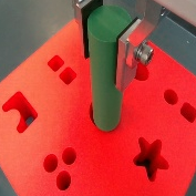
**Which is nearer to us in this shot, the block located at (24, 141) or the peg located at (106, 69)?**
the peg

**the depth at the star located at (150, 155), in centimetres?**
21.7 cm

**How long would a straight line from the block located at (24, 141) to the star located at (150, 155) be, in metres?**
0.150 m

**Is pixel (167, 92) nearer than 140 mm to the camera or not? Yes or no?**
no

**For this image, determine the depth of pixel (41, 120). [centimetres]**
20.2 cm

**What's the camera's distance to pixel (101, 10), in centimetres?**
13.2 cm

